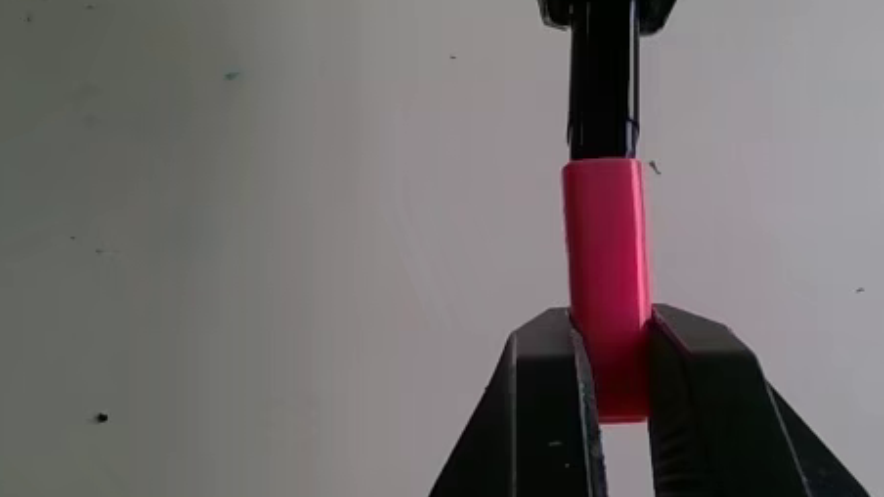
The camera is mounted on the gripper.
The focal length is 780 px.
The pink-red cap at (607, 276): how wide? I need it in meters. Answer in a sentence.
Edge to edge, the pink-red cap at (607, 276) spans 0.010 meters.
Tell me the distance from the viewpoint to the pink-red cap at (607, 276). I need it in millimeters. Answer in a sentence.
The pink-red cap at (607, 276) is at a depth of 97 millimeters.
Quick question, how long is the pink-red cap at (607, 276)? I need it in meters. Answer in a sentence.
Judging from the image, the pink-red cap at (607, 276) is about 0.033 meters long.
